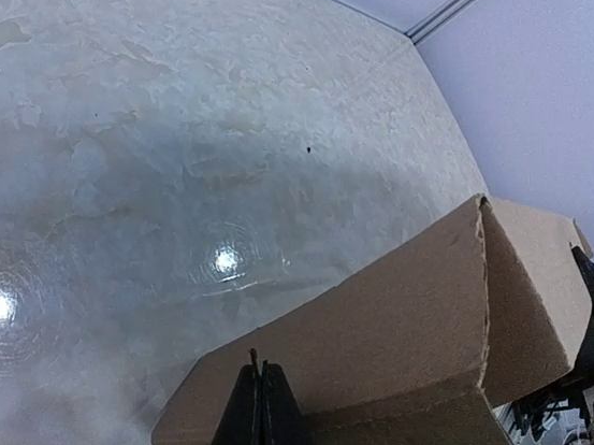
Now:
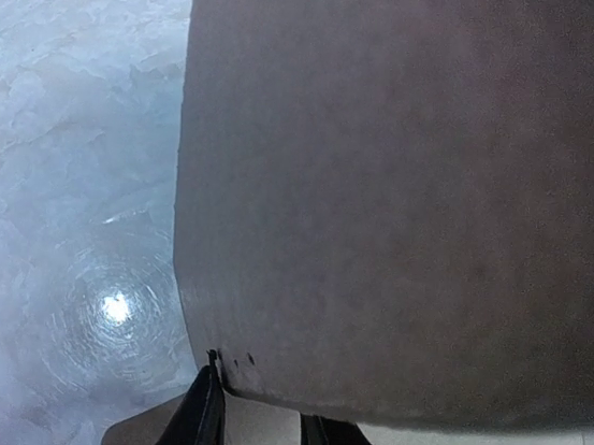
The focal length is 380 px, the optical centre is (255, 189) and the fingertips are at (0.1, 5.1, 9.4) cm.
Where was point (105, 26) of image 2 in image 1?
[163, 114]
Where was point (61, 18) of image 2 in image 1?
[124, 89]
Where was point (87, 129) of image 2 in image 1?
[145, 220]
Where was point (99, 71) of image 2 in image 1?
[156, 163]
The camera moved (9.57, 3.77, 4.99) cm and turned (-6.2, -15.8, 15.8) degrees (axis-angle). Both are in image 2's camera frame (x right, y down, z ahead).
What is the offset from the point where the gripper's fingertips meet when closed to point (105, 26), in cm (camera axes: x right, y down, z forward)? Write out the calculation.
Match in image 1: (163, 114)
Lens distortion: too large to triangulate
Depth ≈ 23.7 cm
Right of the camera ≈ -10.6 cm
Down from the camera ≈ -11.5 cm
From the fingertips = (right, down, depth) - fingertips = (-10.6, -11.5, 23.7) - (0.1, 5.1, 9.4) = (-10.7, -16.6, 14.3) cm
Is that point where the fingertips would close? no
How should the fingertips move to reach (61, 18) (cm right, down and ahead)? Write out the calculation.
Match in image 1: (124, 89)
Lens distortion: too large to triangulate
Depth ≈ 23.2 cm
Right of the camera ≈ -14.1 cm
Down from the camera ≈ -12.4 cm
From the fingertips = (right, down, depth) - fingertips = (-14.1, -12.4, 23.2) - (0.1, 5.1, 9.4) = (-14.2, -17.5, 13.8) cm
Is that point where the fingertips would close? no
